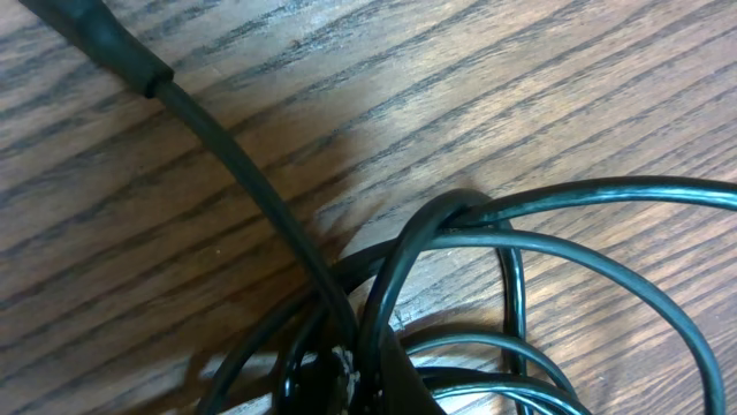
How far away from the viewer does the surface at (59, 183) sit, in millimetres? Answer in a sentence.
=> The z-distance from the camera to the surface at (59, 183) is 73 millimetres.
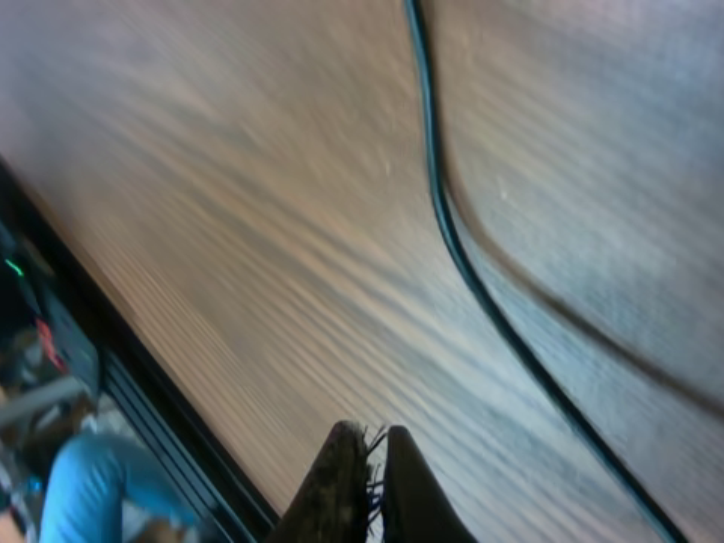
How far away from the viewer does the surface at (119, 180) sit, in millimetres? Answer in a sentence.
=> The z-distance from the camera to the surface at (119, 180) is 304 millimetres.
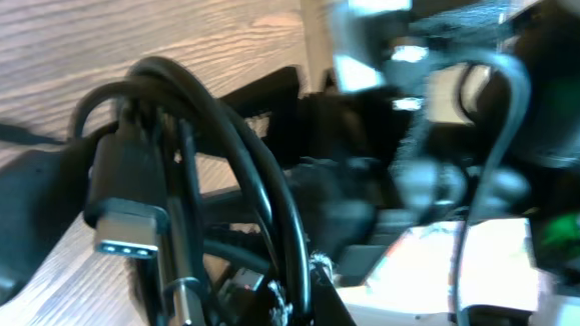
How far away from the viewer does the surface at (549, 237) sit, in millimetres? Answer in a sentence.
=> The z-distance from the camera to the surface at (549, 237) is 166 millimetres.
